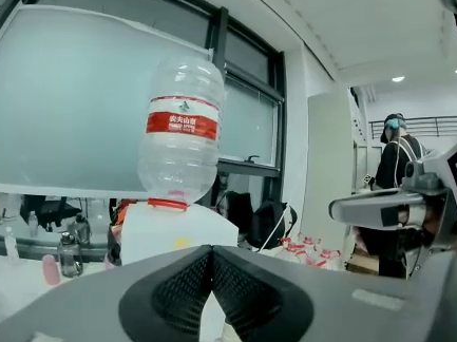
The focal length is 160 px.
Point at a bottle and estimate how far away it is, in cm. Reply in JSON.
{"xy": [178, 131], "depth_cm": 37.8}
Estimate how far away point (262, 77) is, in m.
1.546
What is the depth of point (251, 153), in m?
1.406
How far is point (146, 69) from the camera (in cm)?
89.4
